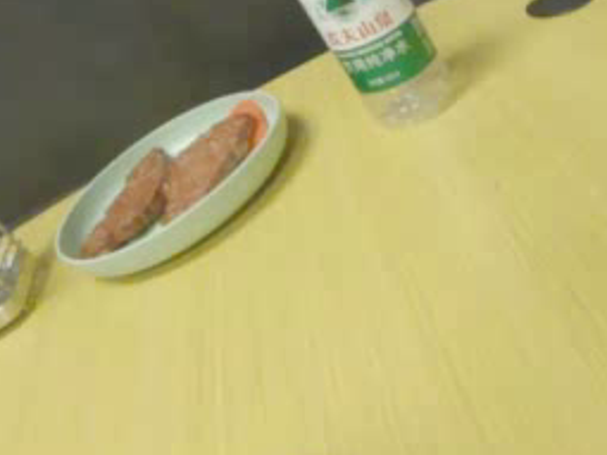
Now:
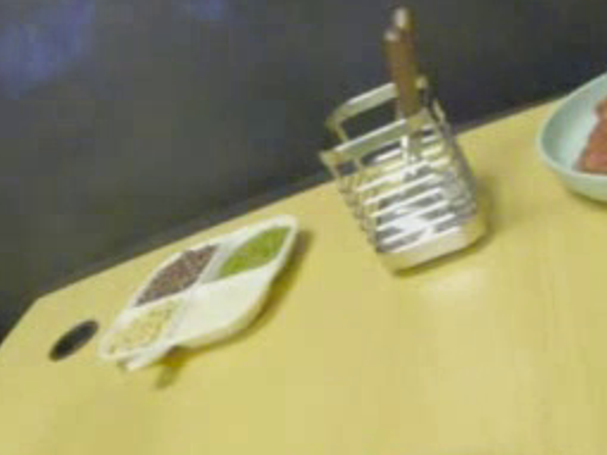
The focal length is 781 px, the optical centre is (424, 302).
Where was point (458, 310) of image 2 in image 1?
[8, 378]
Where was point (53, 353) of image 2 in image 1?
out of view
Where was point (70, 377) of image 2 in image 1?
out of view
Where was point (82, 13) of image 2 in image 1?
out of view
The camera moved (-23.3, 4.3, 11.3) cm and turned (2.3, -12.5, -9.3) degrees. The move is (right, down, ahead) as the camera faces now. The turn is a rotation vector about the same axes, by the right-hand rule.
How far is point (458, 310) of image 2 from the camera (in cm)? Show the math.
Same point in image 1: (8, 378)
Lens distortion: too large to triangulate
Estimated depth ≈ 45.7 cm
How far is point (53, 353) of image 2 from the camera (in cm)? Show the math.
Same point in image 1: out of view, so can't triangulate
Estimated depth ≈ 69.9 cm
